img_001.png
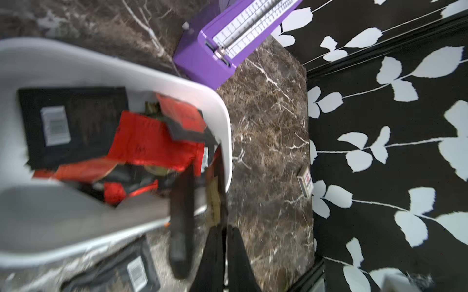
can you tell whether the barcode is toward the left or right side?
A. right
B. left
B

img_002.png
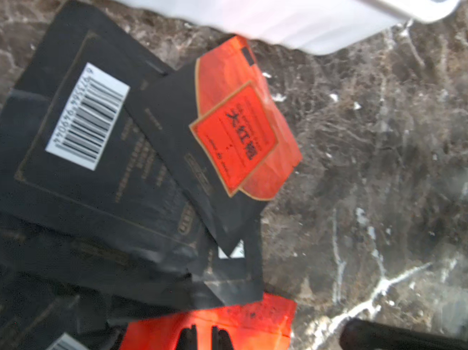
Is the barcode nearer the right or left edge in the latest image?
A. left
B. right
A

